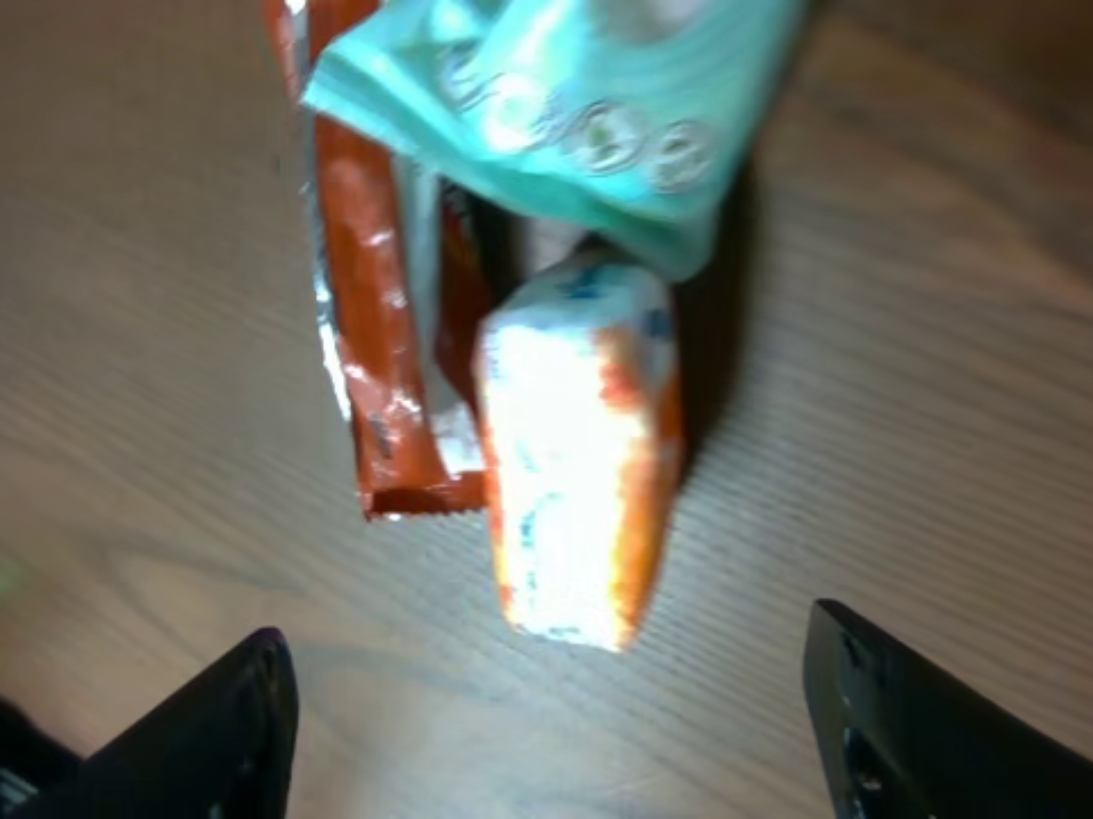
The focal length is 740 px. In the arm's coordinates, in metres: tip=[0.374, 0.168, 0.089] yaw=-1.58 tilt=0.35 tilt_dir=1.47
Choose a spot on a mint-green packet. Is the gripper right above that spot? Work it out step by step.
Mint-green packet: pixel (577, 105)
Where the gripper would land: (615, 506)
Gap right in the picture ≈ -0.012 m
Gap up in the picture ≈ 0.067 m
Picture right, in the arm's axes = (cos(yaw), sin(yaw)) = (cos(-1.58), sin(-1.58)) = (-0.009, -1.000)
Picture up, in the arm's axes = (-sin(yaw), cos(yaw)) = (1.000, -0.009)
Move = gap right × picture right + gap up × picture up = -0.012 × (-0.009, -1.000) + 0.067 × (1.000, -0.009) = (0.067, 0.011) m
New position = tip + move = (0.374, 0.168) + (0.067, 0.011) = (0.441, 0.179) m
Distance to move = √(0.067² + 0.011²) = 0.068 m
Lined up (within 0.02 m)? 0.068 ≥ 0.02, so no
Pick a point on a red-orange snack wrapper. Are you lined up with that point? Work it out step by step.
Red-orange snack wrapper: pixel (401, 287)
Where the gripper would land: (615, 506)
Gap right in the picture ≈ -0.051 m
Gap up in the picture ≈ 0.032 m
Picture right, in the arm's axes = (cos(yaw), sin(yaw)) = (cos(-1.58), sin(-1.58)) = (-0.009, -1.000)
Picture up, in the arm's axes = (-sin(yaw), cos(yaw)) = (1.000, -0.009)
Move = gap right × picture right + gap up × picture up = -0.051 × (-0.009, -1.000) + 0.032 × (1.000, -0.009) = (0.032, 0.051) m
New position = tip + move = (0.374, 0.168) + (0.032, 0.051) = (0.406, 0.219) m
Distance to move = √(0.032² + 0.051²) = 0.060 m
Lined up (within 0.02 m)? 0.060 ≥ 0.02, so no
